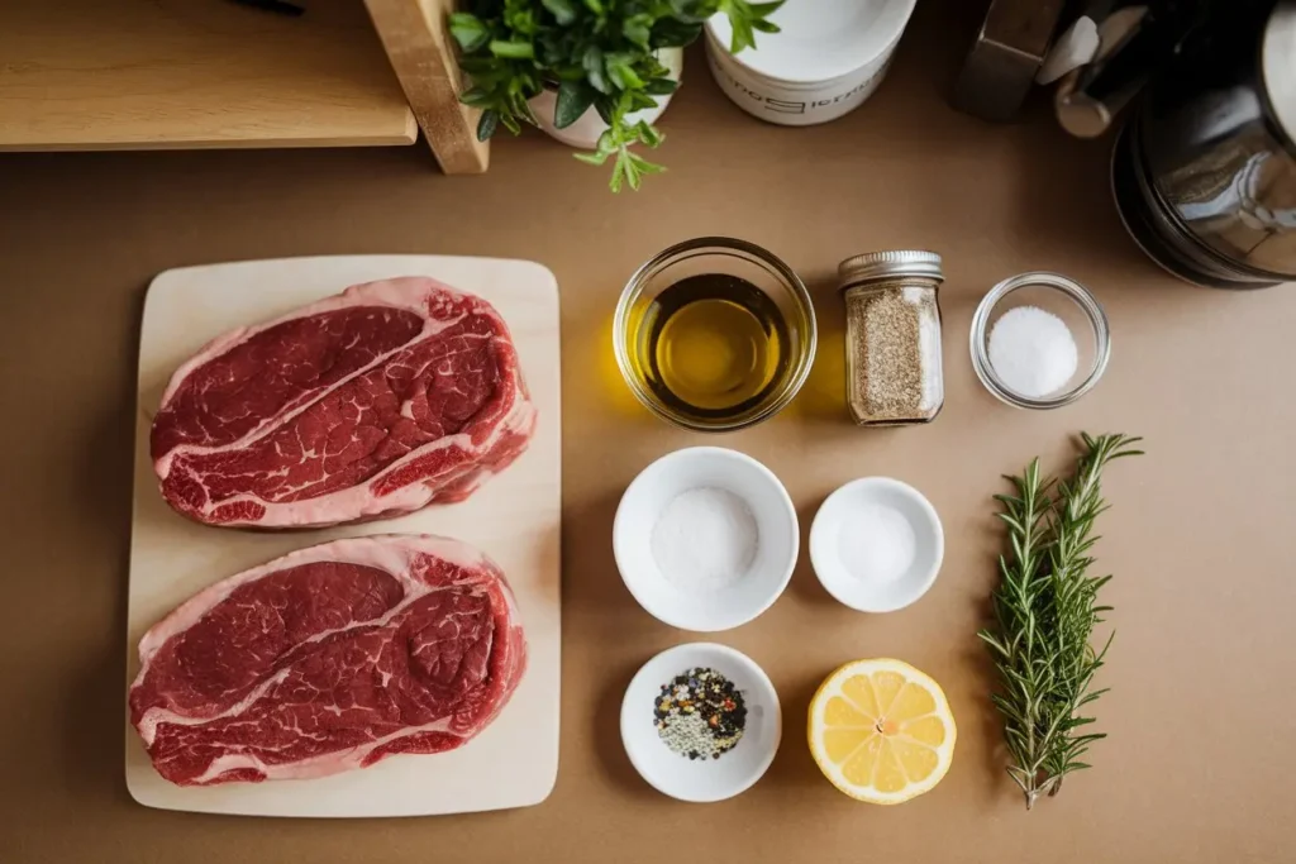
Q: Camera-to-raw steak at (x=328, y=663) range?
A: 748 mm
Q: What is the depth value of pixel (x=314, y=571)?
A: 756 mm
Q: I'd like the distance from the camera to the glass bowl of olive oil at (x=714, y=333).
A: 784 mm
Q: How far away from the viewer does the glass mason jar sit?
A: 752 mm
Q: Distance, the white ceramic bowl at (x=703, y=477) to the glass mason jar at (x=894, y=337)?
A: 136 mm
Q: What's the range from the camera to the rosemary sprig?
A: 760 mm
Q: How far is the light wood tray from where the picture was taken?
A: 777 mm
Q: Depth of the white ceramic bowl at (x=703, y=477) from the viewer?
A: 769 mm
